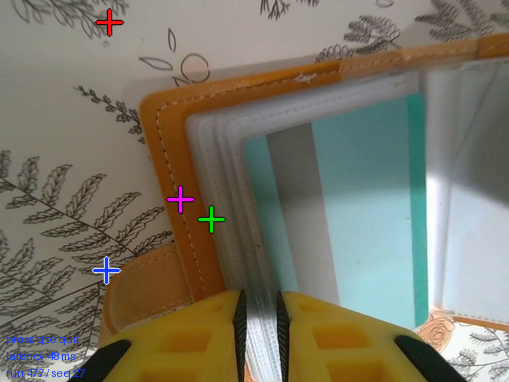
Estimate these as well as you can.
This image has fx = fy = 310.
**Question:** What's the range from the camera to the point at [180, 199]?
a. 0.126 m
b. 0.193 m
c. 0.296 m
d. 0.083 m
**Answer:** d. 0.083 m

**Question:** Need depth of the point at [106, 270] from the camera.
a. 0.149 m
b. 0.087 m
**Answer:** b. 0.087 m

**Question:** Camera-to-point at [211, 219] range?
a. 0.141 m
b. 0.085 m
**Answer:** b. 0.085 m

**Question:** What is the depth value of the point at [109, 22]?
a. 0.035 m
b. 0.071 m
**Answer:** b. 0.071 m

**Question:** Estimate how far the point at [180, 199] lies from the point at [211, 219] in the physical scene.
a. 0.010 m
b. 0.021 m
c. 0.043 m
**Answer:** a. 0.010 m

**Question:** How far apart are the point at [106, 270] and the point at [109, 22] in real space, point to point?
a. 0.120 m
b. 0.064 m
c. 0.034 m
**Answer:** b. 0.064 m

